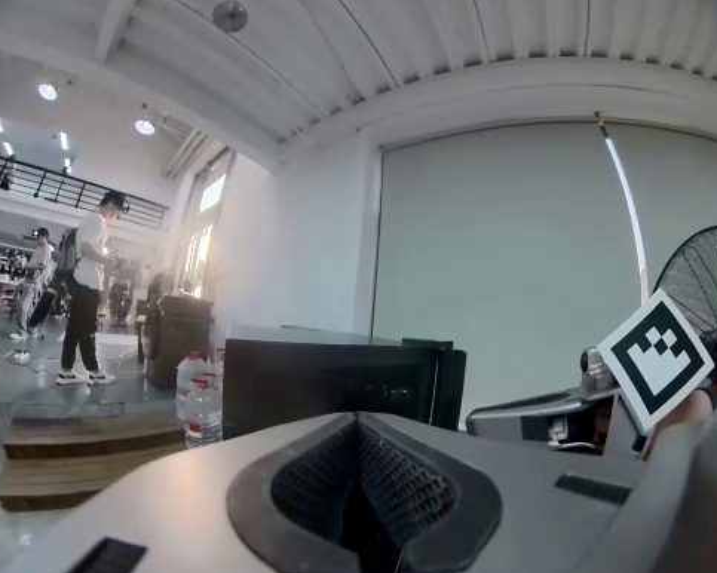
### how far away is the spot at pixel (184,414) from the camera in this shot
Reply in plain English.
Somewhere near 4.2 ft.

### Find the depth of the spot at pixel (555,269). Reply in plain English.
I'd estimate 3.8 ft.

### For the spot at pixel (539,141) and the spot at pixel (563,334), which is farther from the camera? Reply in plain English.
Farther: the spot at pixel (539,141)

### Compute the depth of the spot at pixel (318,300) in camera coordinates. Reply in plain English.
It's 5.7 ft away.

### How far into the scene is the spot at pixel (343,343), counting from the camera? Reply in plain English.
Its depth is about 1.1 ft.

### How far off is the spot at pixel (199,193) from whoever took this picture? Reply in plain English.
That's 15.2 ft.

